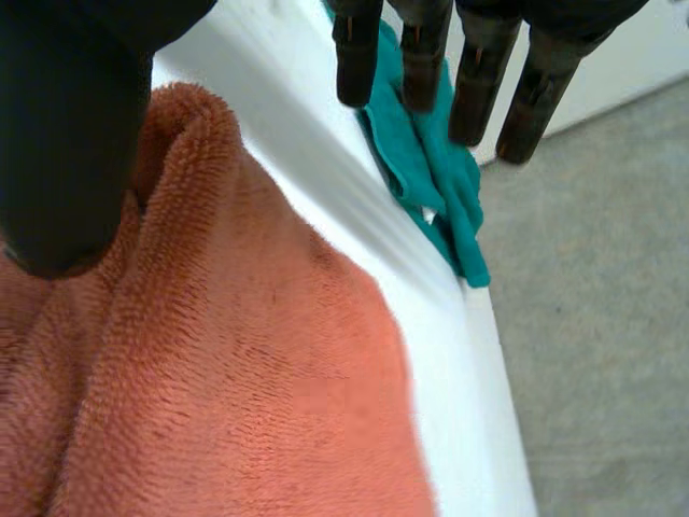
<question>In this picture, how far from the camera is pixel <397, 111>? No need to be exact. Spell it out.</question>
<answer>Fifty-one centimetres.</answer>
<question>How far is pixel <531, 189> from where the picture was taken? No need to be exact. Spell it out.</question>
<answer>Eighty-one centimetres.</answer>
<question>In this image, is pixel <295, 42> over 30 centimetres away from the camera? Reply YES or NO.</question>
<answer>YES.</answer>
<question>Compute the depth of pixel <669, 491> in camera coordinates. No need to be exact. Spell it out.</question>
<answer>Fifty centimetres.</answer>
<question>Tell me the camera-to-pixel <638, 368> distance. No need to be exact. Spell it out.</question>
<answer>Fifty-seven centimetres.</answer>
